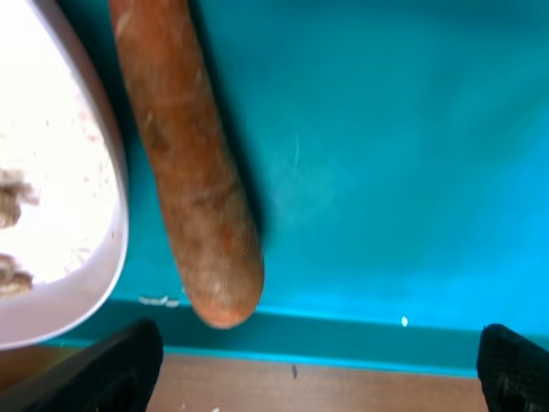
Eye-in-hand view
Does moving the white bowl @ (14, 322) to the image centre require increasing its x-coordinate? -> yes
If someone accidentally deleted half the image and the part of the white bowl @ (14, 322) survived, which half went, left or right? -> right
